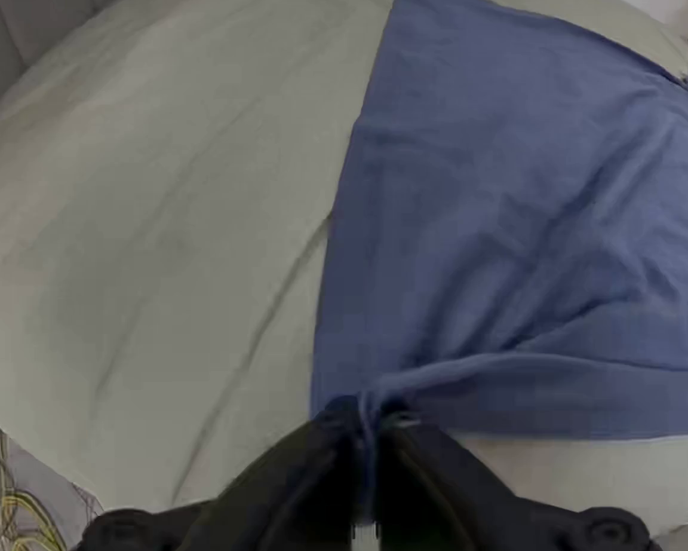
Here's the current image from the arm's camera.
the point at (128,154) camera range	18.4 centimetres
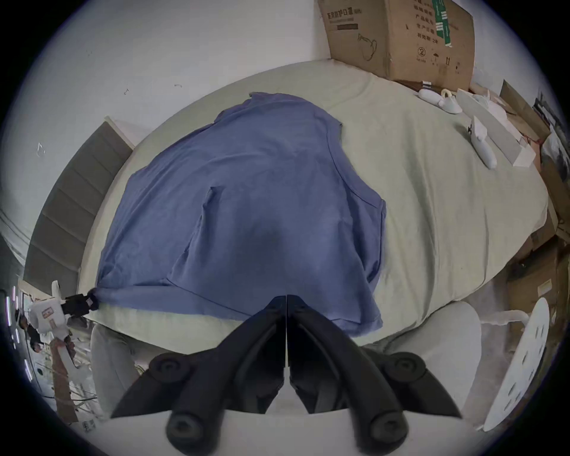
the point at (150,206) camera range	30.1 centimetres
